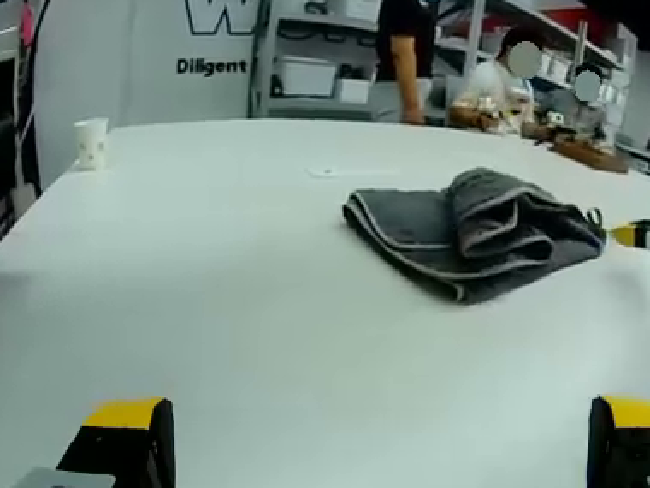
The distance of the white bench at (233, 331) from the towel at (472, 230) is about 20.8 centimetres.
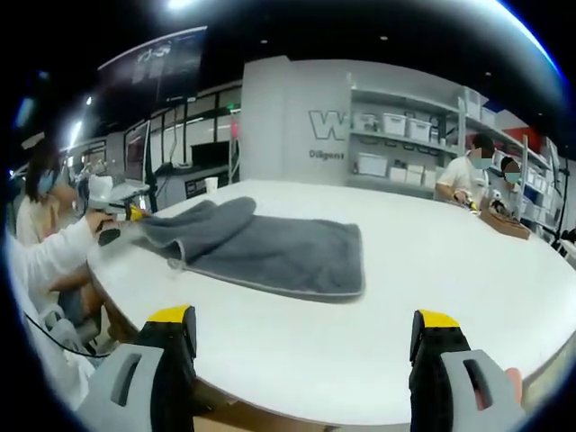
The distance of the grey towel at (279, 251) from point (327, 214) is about 30.8 centimetres.
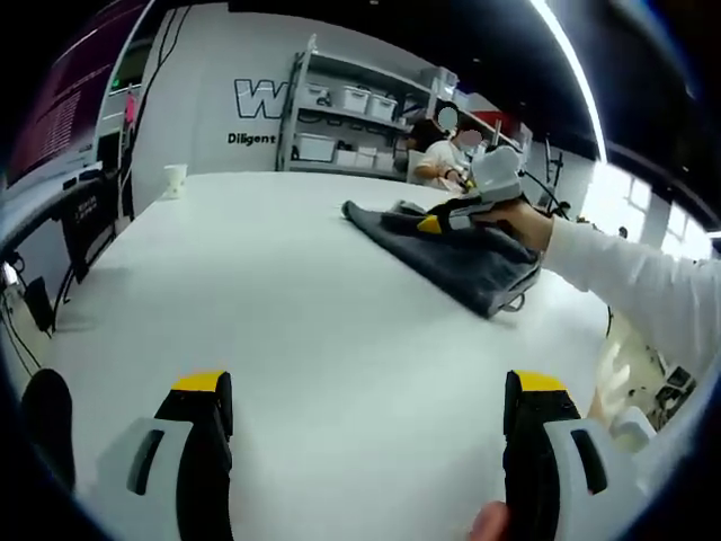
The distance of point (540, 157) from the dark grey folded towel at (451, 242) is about 639.1 centimetres.
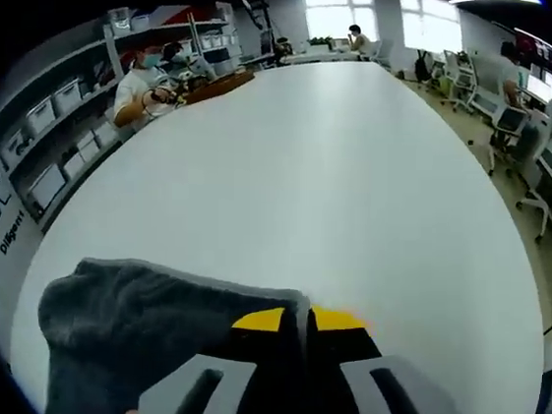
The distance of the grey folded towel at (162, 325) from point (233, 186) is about 17.6 centimetres.
